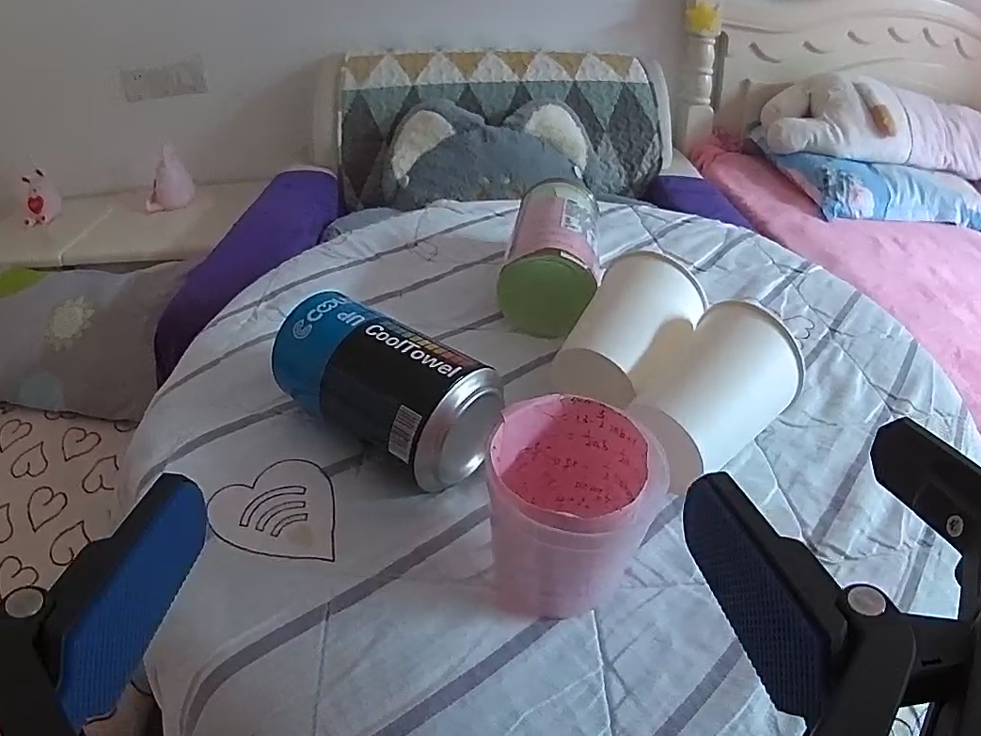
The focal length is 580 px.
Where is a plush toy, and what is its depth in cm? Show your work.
Position in the image: (445, 152)
Edge pixels: (387, 158), (587, 138)
Span in pixels = sqrt((587 - 387)**2 + (158 - 138)**2) = 201 px
Physical span ~ 38.5 cm
Depth = focal length * physical span / span in pixels = 580 * 38.5 / 201 = 111.1 cm
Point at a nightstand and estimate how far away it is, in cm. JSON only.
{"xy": [111, 229], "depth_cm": 123.4}
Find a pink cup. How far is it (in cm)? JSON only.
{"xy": [576, 479], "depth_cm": 24.0}
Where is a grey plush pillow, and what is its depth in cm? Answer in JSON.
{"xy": [64, 339], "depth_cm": 93.8}
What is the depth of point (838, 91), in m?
1.004
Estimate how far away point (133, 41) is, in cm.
124.2
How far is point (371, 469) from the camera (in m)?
0.282
